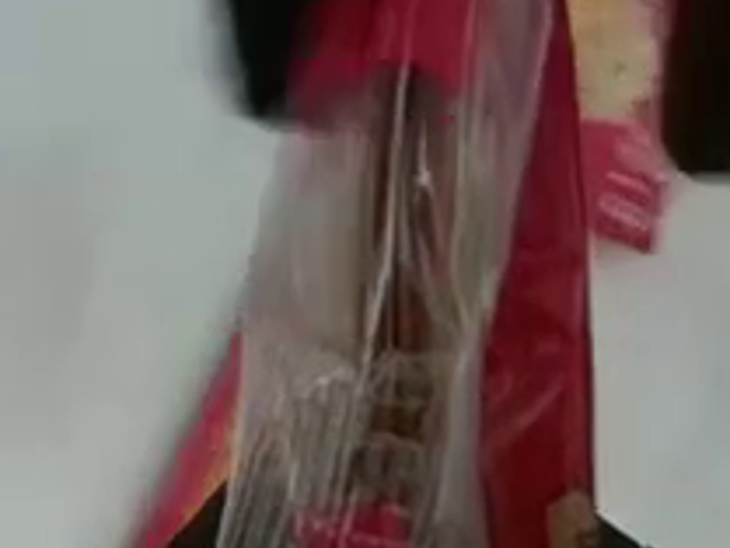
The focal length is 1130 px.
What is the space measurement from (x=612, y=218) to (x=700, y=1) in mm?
319

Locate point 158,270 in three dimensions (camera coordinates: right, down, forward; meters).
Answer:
(-0.063, -0.001, 0.339)

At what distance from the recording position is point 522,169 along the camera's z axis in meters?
0.071

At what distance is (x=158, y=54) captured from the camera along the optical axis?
341mm

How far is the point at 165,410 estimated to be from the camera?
33.8cm

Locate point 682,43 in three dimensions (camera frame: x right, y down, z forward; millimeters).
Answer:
(22, -16, 81)

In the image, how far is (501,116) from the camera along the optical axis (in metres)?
0.071

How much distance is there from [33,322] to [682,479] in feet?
0.782

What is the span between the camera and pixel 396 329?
66 millimetres

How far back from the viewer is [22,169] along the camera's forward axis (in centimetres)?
32.2

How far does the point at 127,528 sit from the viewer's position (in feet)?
1.092

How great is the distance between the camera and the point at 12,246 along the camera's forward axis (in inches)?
12.62

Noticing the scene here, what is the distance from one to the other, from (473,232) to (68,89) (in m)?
0.282

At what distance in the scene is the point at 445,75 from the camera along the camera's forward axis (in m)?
0.070

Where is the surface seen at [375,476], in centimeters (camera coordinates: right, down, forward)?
(0.0, 1.1, 6.4)

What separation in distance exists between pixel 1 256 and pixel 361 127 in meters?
0.270

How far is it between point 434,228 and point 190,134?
0.286 meters
